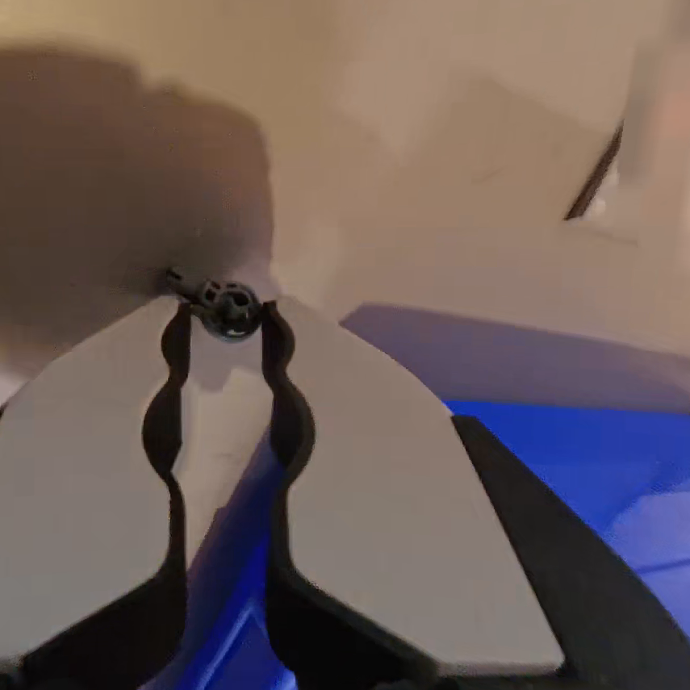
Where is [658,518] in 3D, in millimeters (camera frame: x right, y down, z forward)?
(86, 49, 205)

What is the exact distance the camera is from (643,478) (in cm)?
23.2

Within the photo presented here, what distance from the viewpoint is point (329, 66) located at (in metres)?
0.133

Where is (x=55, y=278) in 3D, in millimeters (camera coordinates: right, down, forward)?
(-60, -14, 124)

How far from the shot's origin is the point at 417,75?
146 millimetres

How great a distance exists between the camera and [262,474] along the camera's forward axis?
200 millimetres

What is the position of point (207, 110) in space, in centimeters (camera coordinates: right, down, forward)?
(-2.8, -4.5, 12.3)

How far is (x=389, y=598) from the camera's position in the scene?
0.071m

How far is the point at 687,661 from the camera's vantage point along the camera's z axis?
2.80 inches

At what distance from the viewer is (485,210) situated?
183 millimetres

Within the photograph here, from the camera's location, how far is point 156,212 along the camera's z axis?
12.9cm

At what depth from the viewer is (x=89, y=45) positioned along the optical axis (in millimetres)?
104
